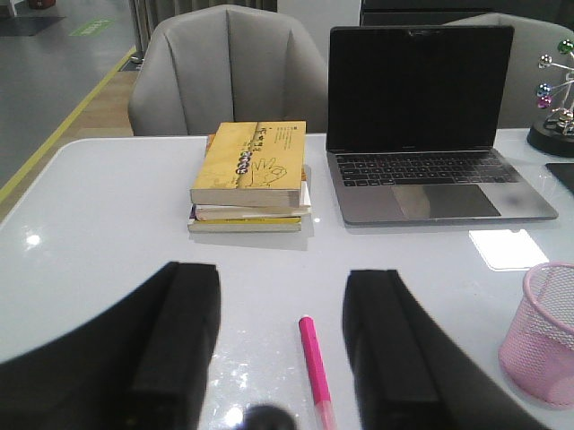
Operator: Is the surface at (500, 173) at less than 100 cm from the camera? Reply YES or NO.
Robot: YES
Operator: Tell me how much more distant the surface at (483, 68) is than the surface at (208, 233). Roughly is fine.
Robot: 14 cm more distance.
Operator: Estimate the camera's range to the surface at (431, 230). Roughly is fine.
Robot: Maybe 61 cm.
Operator: Could you check which is nearer to the camera, the surface at (304, 339) or the surface at (482, 141)?
Robot: The surface at (304, 339) is in front.
